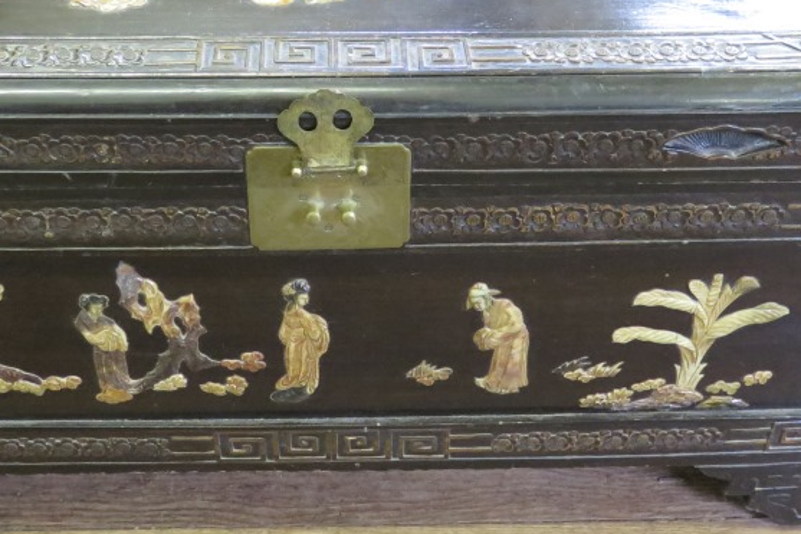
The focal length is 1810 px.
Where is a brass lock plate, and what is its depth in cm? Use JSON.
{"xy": [328, 180], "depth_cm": 127.5}
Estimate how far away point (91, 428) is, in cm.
141.6
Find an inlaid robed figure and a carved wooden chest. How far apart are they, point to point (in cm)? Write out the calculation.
Inlaid robed figure: pixel (299, 343), depth ≈ 137.3 cm
Carved wooden chest: pixel (325, 151), depth ≈ 125.6 cm
Difference across the image ≈ 15.0 cm
Depth difference = 137.3 - 125.6 = 11.7 cm
Total distance = √(difference across the image² + depth difference²) = √(15.0² + 11.7²) = 19.0 cm
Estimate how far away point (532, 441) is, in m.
1.43
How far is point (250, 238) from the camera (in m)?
1.31
